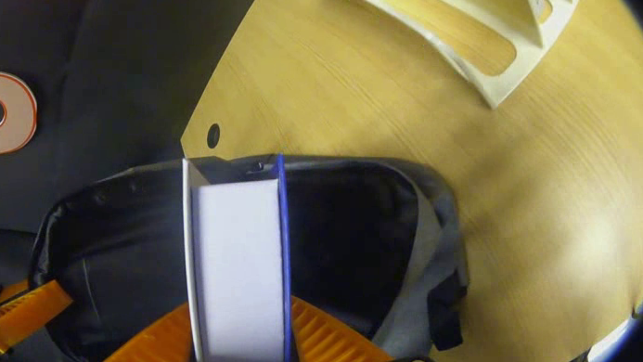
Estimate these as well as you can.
> How much distance separates the camera from the point at 432,99 (centimeters)?
26.1
> Say how far the point at 400,94 is from the point at 432,99. Measure in centimeters.
3.9
> In this picture, how far from the camera is the point at 40,130 (centimeters)?
40.6
> From this vantage point, how far off is the point at 400,94 (centimeters)?
28.7
